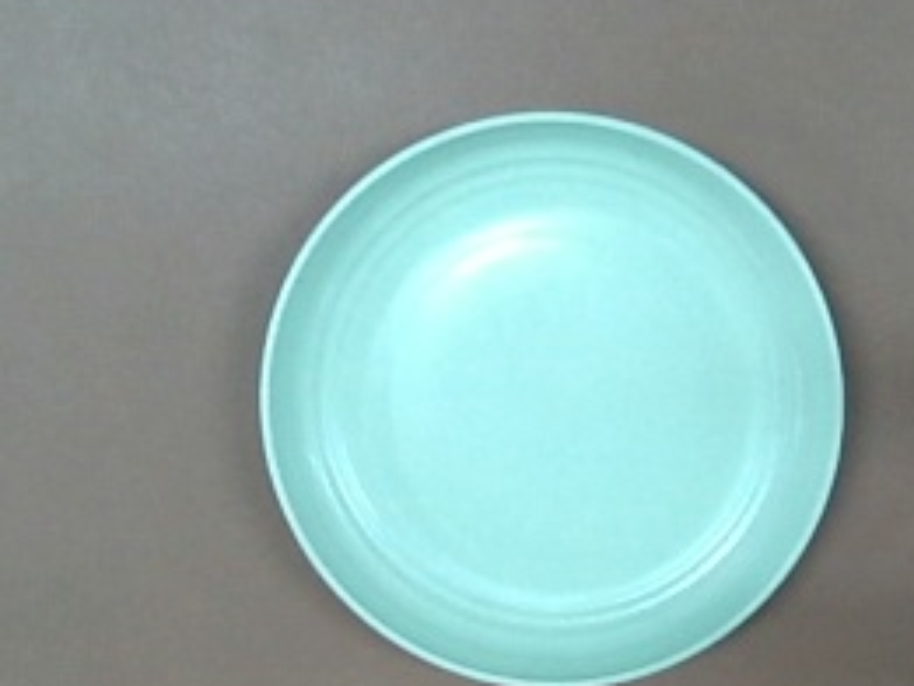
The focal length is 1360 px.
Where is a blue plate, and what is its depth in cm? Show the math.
Pixel: (551, 383)
Edges: (263, 368), (837, 432)
Size in the image = sqrt((837 - 263)^2 + (432 - 368)^2) = 578 px
Physical size: about 19.8 cm
Distance from the camera = focal length * physical size / size in the image = 1360 * 19.8 / 578 = 46.6 cm
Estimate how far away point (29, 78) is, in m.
0.462
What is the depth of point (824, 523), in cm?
50.1
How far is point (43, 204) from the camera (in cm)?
47.2
